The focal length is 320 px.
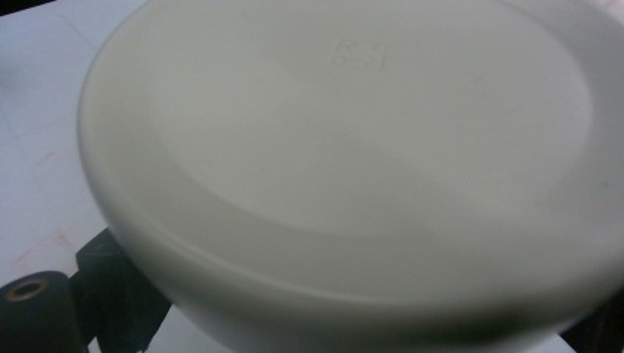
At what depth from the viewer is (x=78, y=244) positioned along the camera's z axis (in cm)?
18.3

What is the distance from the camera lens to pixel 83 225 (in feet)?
0.63

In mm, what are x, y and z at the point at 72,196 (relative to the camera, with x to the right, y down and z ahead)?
(-154, 13, 205)

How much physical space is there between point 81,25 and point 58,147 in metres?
0.20

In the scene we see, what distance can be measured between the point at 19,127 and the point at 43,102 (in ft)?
0.10

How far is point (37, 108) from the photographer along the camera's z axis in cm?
26.4

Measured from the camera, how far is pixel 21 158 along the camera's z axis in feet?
0.75

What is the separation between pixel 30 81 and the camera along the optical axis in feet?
0.95

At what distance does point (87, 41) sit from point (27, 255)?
0.814ft

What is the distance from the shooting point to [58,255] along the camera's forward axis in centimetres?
17.9

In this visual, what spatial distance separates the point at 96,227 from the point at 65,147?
3.36 inches

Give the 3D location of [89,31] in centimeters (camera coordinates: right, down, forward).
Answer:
(-24.0, -15.6, 34.2)

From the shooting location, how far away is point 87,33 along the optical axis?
0.34m

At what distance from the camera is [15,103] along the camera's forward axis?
0.27 meters

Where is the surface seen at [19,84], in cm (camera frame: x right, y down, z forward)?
(-26.2, -8.2, 28.6)

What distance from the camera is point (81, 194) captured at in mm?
206
